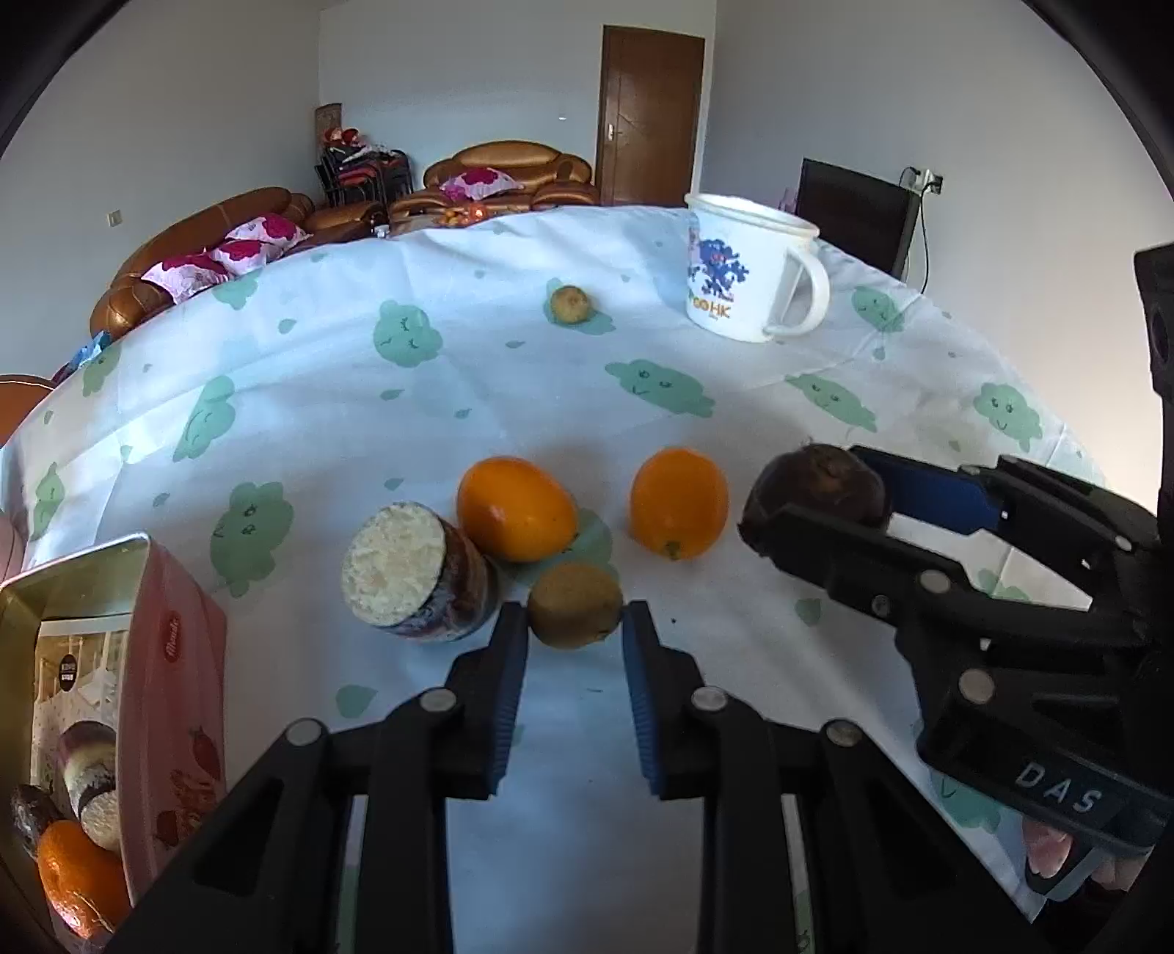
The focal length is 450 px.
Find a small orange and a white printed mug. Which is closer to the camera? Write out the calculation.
Small orange: at (679, 505), depth ~ 14.5 cm
White printed mug: at (752, 256), depth ~ 24.5 cm
Depths: 14.5 < 24.5
Closer to the camera: small orange
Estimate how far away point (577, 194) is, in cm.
266.5
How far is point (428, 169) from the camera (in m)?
2.867
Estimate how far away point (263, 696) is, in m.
0.113
